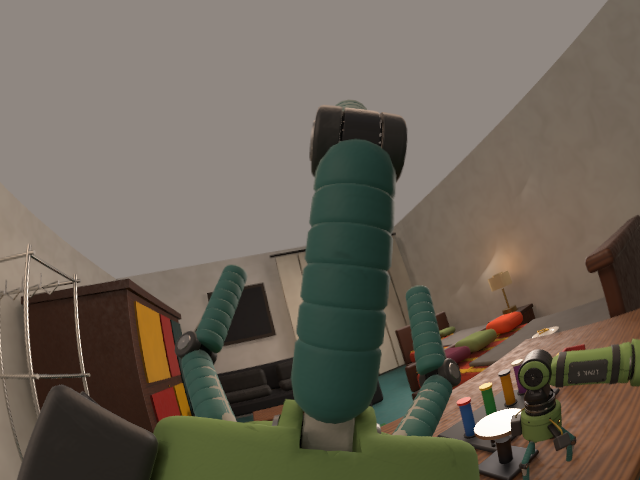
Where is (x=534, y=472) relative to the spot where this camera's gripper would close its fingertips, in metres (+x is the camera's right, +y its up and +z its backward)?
(0.445, -0.488, -0.191)

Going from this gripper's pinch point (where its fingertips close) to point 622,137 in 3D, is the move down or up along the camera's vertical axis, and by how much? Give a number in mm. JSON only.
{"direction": "up", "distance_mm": 1173}

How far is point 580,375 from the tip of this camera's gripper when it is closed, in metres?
0.500

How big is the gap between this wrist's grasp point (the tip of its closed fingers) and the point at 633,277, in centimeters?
198.4

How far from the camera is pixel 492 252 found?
13.450ft

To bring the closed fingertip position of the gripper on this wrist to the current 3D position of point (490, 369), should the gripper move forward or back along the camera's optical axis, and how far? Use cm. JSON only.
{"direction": "forward", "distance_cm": 102.0}

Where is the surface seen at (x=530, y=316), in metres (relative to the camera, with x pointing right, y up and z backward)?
(3.092, -1.124, -3.239)

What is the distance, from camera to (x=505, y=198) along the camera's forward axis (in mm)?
3687

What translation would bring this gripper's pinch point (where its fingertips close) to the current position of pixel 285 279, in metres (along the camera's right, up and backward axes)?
(-0.716, -0.812, -5.614)

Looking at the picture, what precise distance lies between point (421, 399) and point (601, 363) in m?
0.462

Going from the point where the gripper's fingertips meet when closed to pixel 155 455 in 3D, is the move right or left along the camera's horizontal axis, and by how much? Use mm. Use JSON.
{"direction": "left", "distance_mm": 34}

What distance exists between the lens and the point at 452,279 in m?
5.122

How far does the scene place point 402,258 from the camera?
21.948 ft

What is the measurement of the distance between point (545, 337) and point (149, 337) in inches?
133.59

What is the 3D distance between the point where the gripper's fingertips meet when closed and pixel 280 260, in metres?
5.824

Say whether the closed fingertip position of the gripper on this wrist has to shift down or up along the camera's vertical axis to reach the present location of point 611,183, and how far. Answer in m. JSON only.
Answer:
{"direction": "up", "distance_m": 0.669}

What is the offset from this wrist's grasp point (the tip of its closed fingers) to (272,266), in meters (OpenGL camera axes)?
(-1.023, -0.567, -5.839)

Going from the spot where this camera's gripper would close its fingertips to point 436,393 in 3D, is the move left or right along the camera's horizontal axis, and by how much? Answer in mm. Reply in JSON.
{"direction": "right", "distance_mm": 40}

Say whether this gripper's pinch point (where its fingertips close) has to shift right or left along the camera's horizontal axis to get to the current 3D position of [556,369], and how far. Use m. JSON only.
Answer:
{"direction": "right", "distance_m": 0.390}

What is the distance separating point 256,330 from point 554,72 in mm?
6591
